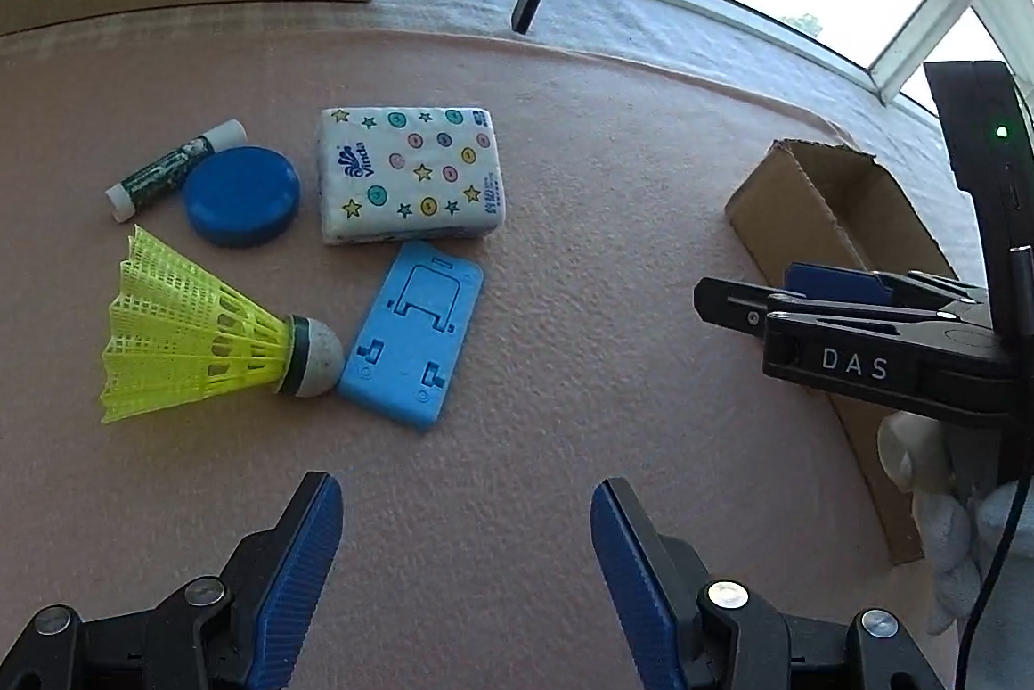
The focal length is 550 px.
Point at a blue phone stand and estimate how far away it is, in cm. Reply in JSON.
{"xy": [416, 339], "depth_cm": 20.3}
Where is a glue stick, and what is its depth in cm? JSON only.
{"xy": [175, 169], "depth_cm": 20.2}
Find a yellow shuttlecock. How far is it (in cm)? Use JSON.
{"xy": [198, 339], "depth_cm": 14.3}
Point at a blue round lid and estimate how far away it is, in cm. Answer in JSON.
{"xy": [242, 196], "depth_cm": 20.5}
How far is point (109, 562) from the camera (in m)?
0.14
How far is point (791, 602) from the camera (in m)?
0.20
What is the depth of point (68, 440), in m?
0.15
